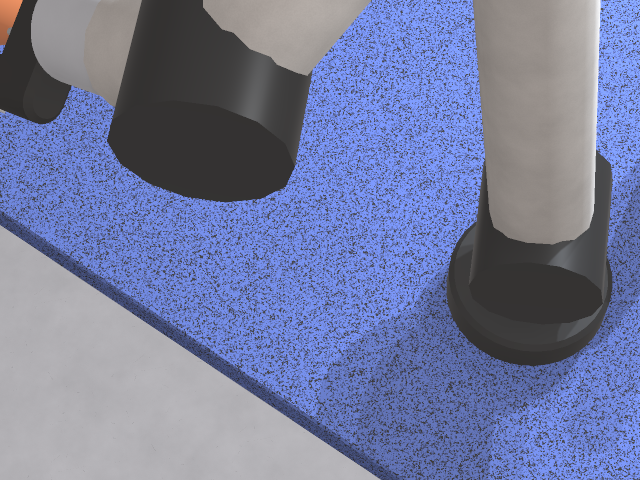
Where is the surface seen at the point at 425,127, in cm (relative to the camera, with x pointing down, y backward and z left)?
(-9.5, -138.5, -8.9)

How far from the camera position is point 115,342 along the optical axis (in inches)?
84.04

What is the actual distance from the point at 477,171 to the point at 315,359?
0.217m

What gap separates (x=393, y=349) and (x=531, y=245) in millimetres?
179

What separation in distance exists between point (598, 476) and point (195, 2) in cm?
57.7

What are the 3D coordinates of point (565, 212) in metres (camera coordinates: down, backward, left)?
(-0.019, -1.127, -0.168)

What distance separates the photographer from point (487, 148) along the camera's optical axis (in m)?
1.095

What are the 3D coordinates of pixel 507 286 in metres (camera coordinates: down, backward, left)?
(0.034, -1.189, -0.136)

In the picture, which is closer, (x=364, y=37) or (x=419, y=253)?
(x=419, y=253)

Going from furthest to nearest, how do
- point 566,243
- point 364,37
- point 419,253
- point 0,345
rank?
point 0,345, point 364,37, point 419,253, point 566,243

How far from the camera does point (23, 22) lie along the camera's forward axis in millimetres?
963

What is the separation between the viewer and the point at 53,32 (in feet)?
2.992

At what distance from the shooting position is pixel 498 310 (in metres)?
1.225

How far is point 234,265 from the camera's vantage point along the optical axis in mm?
1323

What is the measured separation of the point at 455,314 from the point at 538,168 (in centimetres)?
24.1

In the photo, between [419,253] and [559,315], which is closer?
[559,315]

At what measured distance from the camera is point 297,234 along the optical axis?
4.386 feet

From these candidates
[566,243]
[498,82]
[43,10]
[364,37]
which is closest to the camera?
[43,10]

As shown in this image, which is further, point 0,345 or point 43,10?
point 0,345

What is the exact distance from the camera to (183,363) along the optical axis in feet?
6.958

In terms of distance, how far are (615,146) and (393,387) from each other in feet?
0.951

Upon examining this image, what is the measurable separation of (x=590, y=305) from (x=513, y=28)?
31.5 cm

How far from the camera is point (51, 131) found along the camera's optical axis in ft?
4.538
